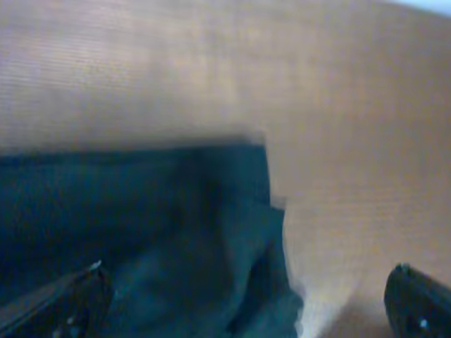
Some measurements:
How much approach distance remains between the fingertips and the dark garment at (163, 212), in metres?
Approx. 0.08 metres.

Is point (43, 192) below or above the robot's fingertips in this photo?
Above.

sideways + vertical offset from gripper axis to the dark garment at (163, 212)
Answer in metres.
Left: 0.05 metres / down: 0.03 metres.

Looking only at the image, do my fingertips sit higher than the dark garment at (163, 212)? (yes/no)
No.

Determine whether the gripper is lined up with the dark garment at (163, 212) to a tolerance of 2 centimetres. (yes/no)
no

